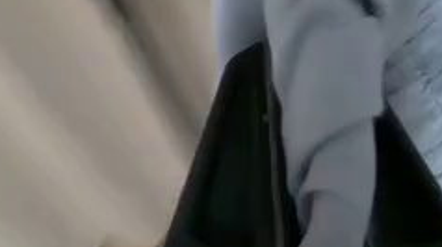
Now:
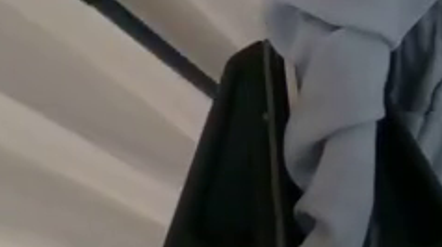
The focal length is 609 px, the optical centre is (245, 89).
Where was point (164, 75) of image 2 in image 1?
[156, 100]
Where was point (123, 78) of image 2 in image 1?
[116, 87]
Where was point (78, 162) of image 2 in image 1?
[40, 146]
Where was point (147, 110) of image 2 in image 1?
[125, 124]
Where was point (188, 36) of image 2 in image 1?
[193, 74]
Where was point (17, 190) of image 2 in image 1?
out of view
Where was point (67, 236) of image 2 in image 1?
out of view
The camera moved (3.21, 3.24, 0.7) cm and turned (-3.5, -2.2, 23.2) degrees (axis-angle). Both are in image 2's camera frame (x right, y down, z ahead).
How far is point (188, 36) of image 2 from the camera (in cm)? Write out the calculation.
In image 1: (193, 74)
Lens distortion: small
Corrected for the turn = (193, 74) rotated by (3.5, 2.2, -23.2) degrees = (207, 55)
Parallax in x = 207 - 188 = 19 px
Pixels from centre = 207 - 245 = -38 px
Depth = (focal length · move right - pixels from centre · move ahead) / parallax = (609 · 3.21 - (-38) · 0.7) / 19 = (1954.89 - (-26.6)) / 19 = 1981.49 / 19 = 104.3 cm
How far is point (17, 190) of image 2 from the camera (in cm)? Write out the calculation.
In image 1: out of view, so can't triangulate
Depth ≈ 103.9 cm
